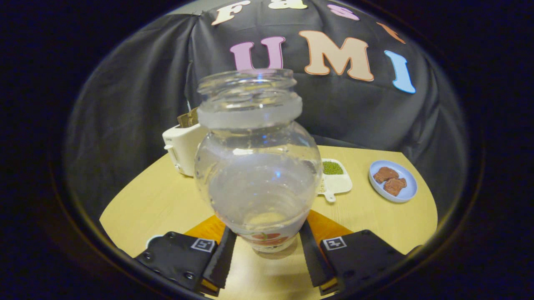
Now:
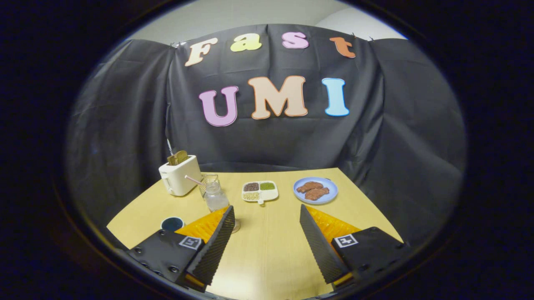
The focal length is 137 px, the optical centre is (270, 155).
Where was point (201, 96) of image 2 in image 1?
[233, 48]
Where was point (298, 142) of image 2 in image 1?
[362, 113]
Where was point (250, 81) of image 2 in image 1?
[301, 33]
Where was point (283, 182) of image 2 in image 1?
[350, 164]
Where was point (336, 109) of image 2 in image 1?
[403, 85]
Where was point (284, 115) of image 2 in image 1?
[346, 76]
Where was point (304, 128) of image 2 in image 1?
[369, 97]
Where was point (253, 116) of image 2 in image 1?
[307, 69]
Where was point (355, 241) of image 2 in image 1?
on the gripper
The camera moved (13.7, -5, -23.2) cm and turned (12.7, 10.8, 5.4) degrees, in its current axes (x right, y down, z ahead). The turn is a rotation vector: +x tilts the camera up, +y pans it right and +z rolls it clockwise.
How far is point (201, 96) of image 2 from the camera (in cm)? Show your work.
In image 1: (233, 48)
Lens distortion: too large to triangulate
Depth by eye ≈ 85.1 cm
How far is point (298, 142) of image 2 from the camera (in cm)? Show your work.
In image 1: (362, 113)
Lens distortion: too large to triangulate
Depth by eye ≈ 87.9 cm
